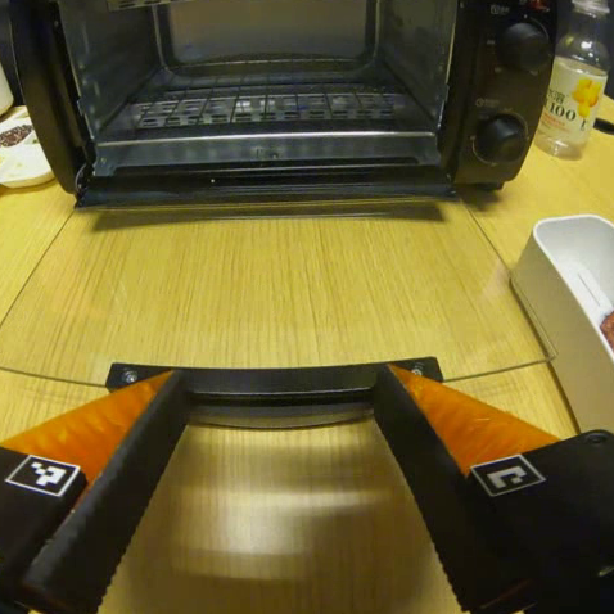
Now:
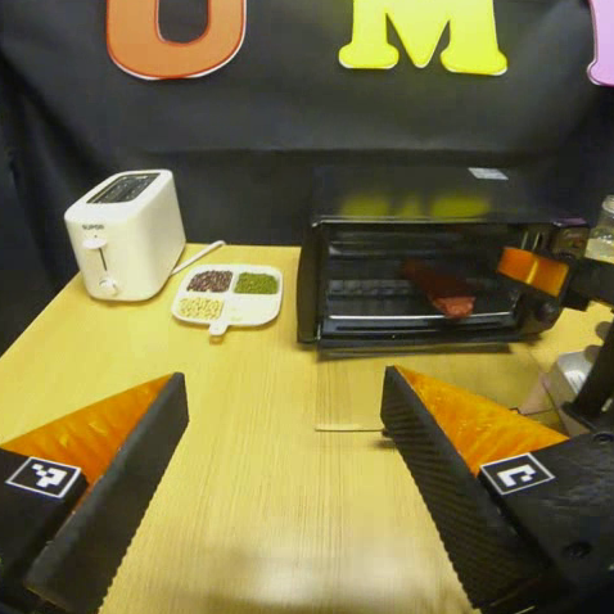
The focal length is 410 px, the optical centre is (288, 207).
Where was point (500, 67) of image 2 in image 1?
out of view
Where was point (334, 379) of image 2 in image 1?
[102, 261]
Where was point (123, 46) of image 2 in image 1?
out of view
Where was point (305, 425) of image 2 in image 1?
[26, 341]
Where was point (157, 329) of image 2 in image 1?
out of view
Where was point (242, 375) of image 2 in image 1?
out of view
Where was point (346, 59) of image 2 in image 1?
out of view
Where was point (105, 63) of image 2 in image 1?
out of view
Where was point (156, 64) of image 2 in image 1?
out of view
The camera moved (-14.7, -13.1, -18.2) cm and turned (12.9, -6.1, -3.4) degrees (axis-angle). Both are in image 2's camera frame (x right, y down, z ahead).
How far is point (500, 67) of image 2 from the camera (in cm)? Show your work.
Match in image 1: out of view, so can't triangulate
Depth ≈ 68.0 cm
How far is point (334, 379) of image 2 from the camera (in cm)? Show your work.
Match in image 1: (102, 261)
Lens distortion: too large to triangulate
Depth ≈ 41.7 cm
